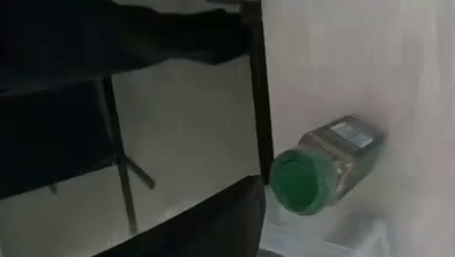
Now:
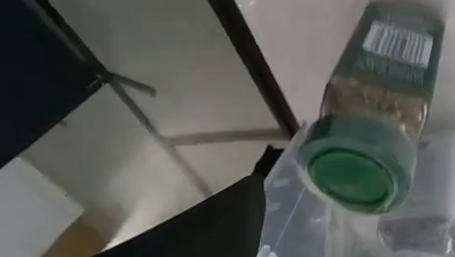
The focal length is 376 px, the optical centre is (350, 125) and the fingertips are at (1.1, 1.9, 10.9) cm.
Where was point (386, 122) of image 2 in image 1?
[328, 159]
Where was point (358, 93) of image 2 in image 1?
[319, 144]
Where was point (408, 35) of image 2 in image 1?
[359, 133]
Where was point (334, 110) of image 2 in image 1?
[302, 143]
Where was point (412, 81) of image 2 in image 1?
[351, 150]
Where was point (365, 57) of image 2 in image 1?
[330, 131]
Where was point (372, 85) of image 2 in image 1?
[328, 142]
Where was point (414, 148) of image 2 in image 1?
[339, 182]
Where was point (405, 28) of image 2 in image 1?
[359, 130]
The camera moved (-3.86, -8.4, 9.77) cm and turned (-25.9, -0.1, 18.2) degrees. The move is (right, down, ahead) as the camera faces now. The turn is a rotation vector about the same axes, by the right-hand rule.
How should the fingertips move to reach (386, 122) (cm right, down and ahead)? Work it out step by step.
Same point in image 1: (328, 159)
Lens distortion: small
With the camera's turn undone = (328, 159) rotated by (25.9, 0.1, -18.2) degrees = (311, -9)
Parallax in y = -9 - 122 = -131 px
Pixels from centre = -9 - 125 = -134 px
Depth = (focal length * move down - pixels from centre * move ahead) / parallax = (376 * (-8.4) - (-134) * 9.77) / (-131) = (-3158.4 - (-1309.18)) / (-131) = -1849.22 / (-131) = 14.1 cm
Right of the camera = (x - centre x) * depth / focal length = (386 - 350) * 14.1 / 376 = 1.3 cm
Down from the camera = (y - centre y) * depth / focal length = (122 - 125) * 14.1 / 376 = -0.1 cm
From the fingertips = (right, down, depth) - fingertips = (1.3, -0.1, 14.1) - (1.1, 1.9, 10.9) = (0.2, -2.0, 3.2) cm
Between the fingers? no
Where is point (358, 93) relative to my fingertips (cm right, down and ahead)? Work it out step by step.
Same point in image 1: (319, 144)
Lens distortion: small
With the camera's turn undone = (319, 144) rotated by (25.9, 0.1, -18.2) degrees = (297, -22)
Parallax in y = -22 - 93 = -115 px
Pixels from centre = -22 - 125 = -147 px
Depth = (focal length * move down - pixels from centre * move ahead) / parallax = (376 * (-8.4) - (-147) * 9.77) / (-115) = (-3158.4 - (-1436.19)) / (-115) = -1722.21 / (-115) = 15.0 cm
Right of the camera = (x - centre x) * depth / focal length = (358 - 350) * 15.0 / 376 = 0.3 cm
Down from the camera = (y - centre y) * depth / focal length = (93 - 125) * 15.0 / 376 = -1.3 cm
From the fingertips = (right, down, depth) - fingertips = (0.3, -1.3, 15.0) - (1.1, 1.9, 10.9) = (-0.8, -3.2, 4.1) cm
Between the fingers? no
